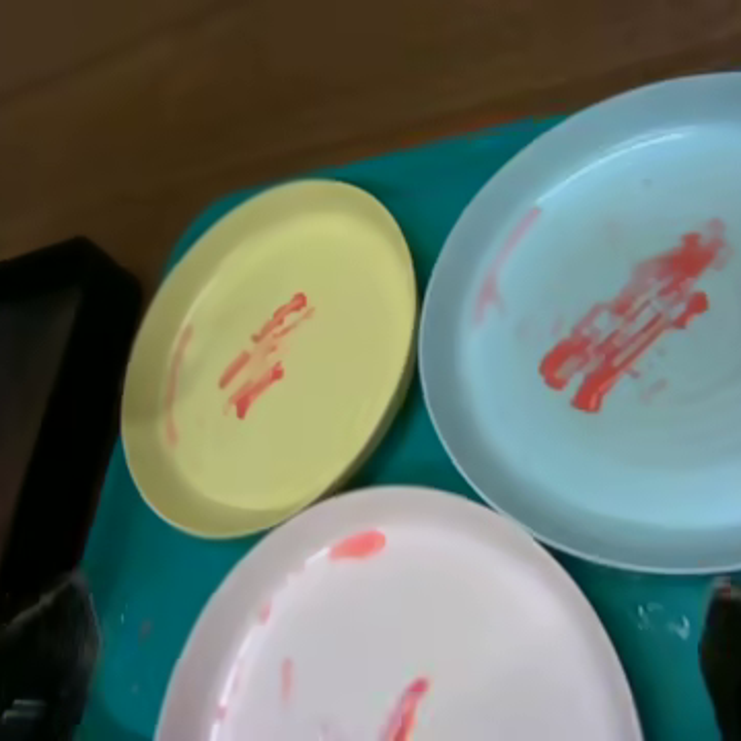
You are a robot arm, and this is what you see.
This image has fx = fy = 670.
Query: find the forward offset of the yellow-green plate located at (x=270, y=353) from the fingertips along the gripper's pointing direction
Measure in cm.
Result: Roughly 25.0 cm
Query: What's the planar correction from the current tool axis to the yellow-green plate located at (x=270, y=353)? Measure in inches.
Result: 2.6 in to the left, then 2.7 in down
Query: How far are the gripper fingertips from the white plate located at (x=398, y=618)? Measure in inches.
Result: Roughly 6.7 in
